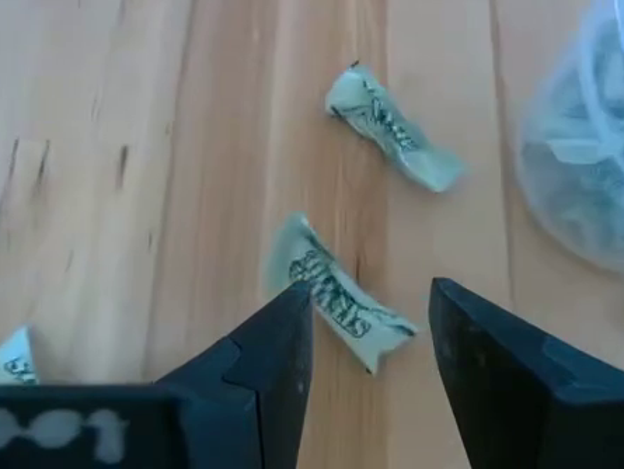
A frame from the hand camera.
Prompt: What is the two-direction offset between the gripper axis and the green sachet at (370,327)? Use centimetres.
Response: Move the gripper 0.1 centimetres right and 2.4 centimetres down.

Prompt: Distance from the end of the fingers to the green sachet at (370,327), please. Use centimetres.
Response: Around 3.4 centimetres to the green sachet at (370,327).

